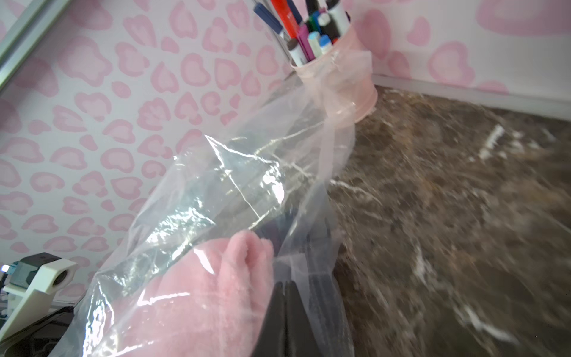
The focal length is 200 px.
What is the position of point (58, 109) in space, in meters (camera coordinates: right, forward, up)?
(-0.499, 0.443, 0.143)

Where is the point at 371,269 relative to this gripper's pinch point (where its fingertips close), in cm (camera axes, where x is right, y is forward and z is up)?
(9.0, 10.8, -3.6)

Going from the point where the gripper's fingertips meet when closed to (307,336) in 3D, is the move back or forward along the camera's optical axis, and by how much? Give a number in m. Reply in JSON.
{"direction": "back", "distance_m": 0.032}

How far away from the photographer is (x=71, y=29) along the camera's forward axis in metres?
0.40

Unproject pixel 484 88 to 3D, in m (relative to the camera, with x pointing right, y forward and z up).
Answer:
(0.244, 0.242, 0.102)

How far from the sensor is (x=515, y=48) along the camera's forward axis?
7.73 inches

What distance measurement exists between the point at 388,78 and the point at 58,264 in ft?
1.76

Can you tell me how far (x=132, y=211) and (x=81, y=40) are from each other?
41.0cm

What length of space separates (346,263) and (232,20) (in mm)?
560

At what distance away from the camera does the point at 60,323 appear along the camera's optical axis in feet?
0.88

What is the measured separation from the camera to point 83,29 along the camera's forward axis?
1.320 feet

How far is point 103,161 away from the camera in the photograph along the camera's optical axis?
1.709 ft

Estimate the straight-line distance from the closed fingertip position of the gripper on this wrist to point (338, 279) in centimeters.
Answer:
14.6

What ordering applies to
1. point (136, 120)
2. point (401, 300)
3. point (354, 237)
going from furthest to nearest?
point (136, 120)
point (354, 237)
point (401, 300)

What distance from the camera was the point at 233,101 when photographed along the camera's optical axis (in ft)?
1.90

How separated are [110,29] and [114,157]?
0.904 ft

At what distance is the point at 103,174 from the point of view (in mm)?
533

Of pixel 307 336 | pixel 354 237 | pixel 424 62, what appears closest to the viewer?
pixel 307 336

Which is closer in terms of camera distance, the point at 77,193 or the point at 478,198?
the point at 478,198

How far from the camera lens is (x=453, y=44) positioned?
237 millimetres

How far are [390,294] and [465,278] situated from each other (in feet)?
0.19

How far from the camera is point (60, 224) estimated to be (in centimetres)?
54.6

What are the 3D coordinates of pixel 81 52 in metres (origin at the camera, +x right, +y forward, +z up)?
(-0.421, 0.416, 0.247)

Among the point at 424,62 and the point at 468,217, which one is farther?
the point at 424,62

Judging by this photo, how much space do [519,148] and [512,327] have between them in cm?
14.3

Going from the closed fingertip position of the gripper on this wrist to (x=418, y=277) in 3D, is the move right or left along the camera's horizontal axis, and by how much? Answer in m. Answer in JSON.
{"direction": "right", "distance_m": 0.121}
